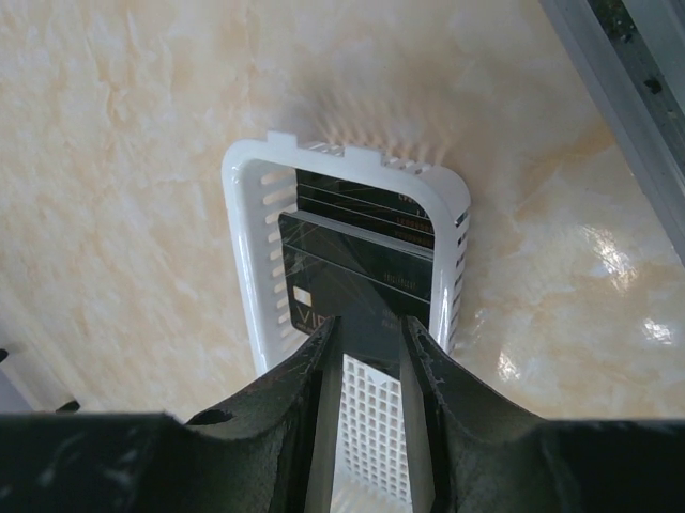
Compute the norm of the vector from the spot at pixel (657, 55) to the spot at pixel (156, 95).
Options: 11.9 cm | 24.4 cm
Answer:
24.4 cm
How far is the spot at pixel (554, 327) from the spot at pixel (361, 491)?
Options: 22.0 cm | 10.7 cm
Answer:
22.0 cm
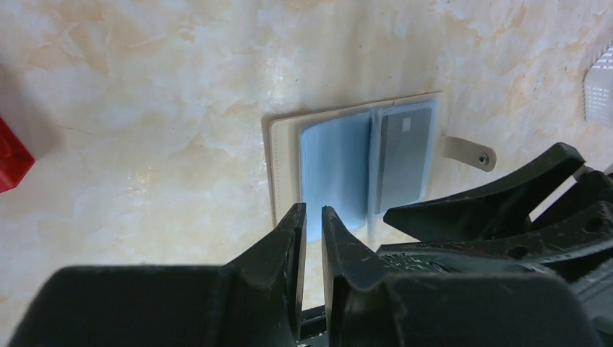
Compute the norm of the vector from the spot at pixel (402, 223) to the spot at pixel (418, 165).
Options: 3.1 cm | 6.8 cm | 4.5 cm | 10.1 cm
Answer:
6.8 cm
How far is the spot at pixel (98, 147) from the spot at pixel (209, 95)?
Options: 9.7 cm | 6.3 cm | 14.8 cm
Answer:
6.3 cm
